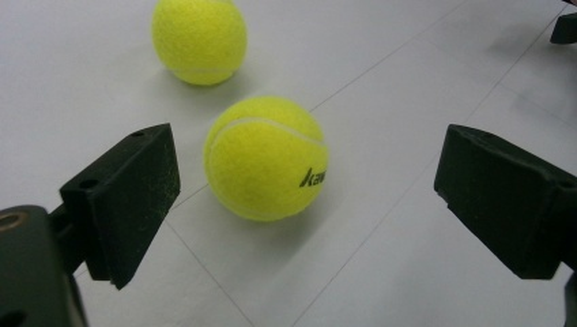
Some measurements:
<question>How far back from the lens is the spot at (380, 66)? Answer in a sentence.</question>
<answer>The spot at (380, 66) appears at a camera distance of 276 millimeters.</answer>
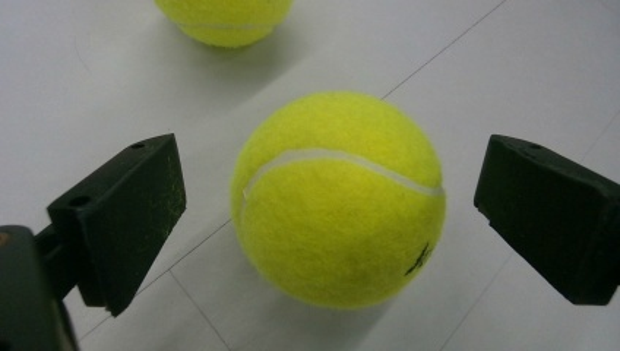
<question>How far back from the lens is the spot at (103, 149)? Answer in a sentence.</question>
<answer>The spot at (103, 149) appears at a camera distance of 130 millimeters.</answer>
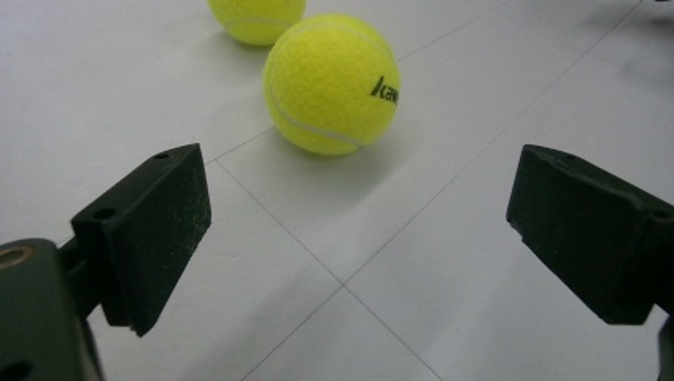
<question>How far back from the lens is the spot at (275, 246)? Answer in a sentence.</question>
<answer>The spot at (275, 246) appears at a camera distance of 147 millimeters.</answer>
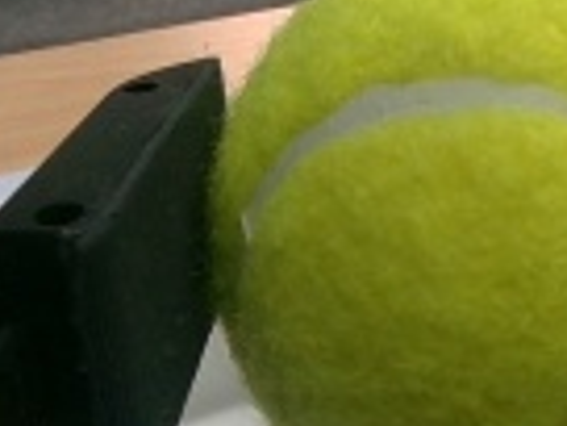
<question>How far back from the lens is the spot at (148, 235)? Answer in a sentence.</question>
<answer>The spot at (148, 235) appears at a camera distance of 89 millimeters.</answer>
